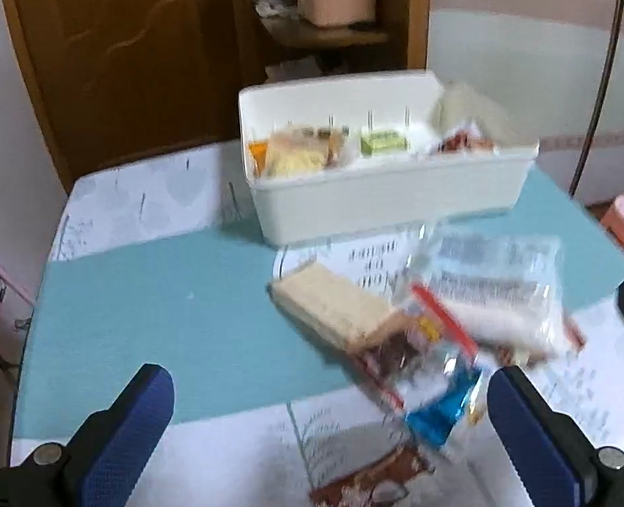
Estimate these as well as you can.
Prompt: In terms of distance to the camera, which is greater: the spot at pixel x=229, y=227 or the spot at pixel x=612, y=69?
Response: The spot at pixel x=612, y=69.

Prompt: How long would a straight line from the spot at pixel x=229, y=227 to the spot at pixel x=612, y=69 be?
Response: 1.414 meters.

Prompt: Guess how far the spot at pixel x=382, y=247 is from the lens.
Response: 0.412 meters.

